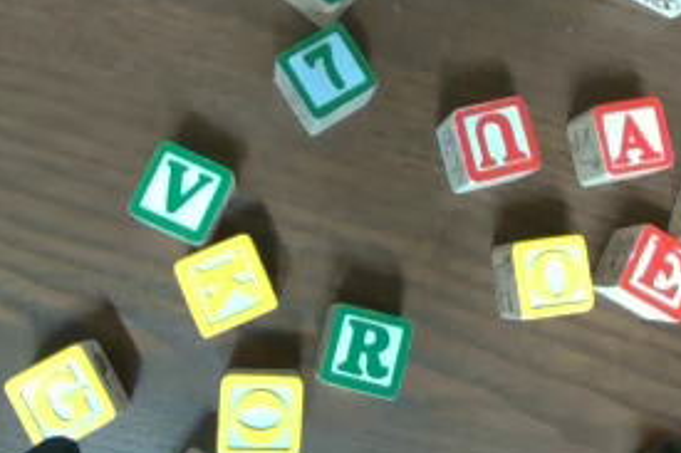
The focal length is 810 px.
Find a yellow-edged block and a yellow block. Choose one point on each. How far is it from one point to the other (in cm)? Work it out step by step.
Yellow-edged block: at (68, 397), depth ≈ 28.4 cm
Yellow block: at (221, 276), depth ≈ 29.6 cm
Gap in the image plane ≈ 6.7 cm
Depth gap = 29.6 - 28.4 = 1.2 cm
Straight-line distance = sqrt(gap in the image plane^2 + depth gap^2) = sqrt(6.7^2 + 1.2^2) = 6.8 cm
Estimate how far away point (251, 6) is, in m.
0.341
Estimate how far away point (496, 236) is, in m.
0.342
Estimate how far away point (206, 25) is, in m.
0.338
